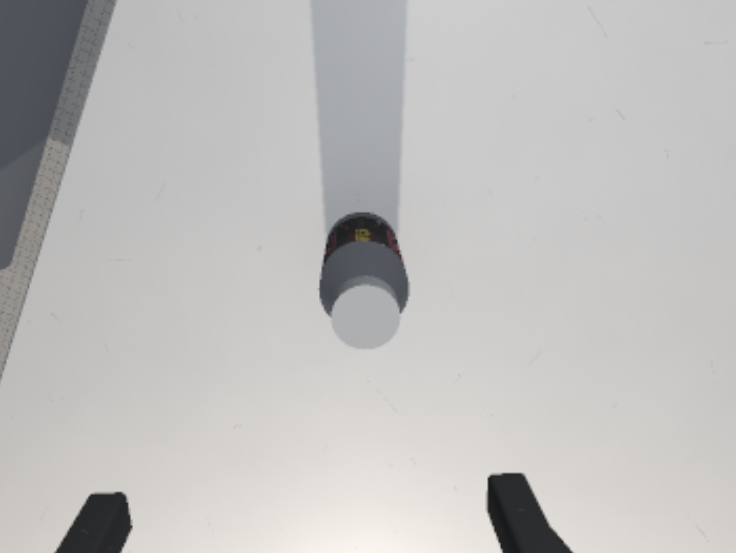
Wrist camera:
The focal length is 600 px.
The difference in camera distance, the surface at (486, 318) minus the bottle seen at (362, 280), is 0.13 metres.
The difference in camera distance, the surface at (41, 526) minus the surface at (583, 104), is 0.08 metres.
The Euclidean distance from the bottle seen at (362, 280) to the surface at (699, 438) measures 0.30 metres.
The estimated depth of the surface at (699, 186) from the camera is 0.37 metres.
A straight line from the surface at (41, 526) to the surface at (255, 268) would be 0.26 metres long.
